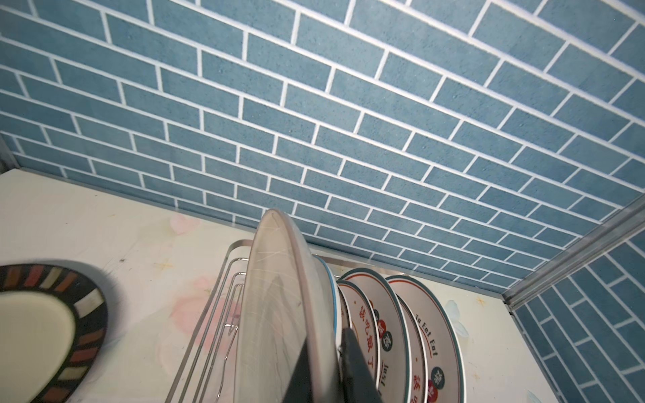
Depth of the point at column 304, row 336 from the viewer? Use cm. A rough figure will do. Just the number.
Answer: 14
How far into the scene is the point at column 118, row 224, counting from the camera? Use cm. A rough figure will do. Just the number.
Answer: 42
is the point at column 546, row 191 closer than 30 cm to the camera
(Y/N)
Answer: N
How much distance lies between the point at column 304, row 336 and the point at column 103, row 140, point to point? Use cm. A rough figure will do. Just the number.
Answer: 52
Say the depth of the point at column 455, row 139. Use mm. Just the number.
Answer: 389
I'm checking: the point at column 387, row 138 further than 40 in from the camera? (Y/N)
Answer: N
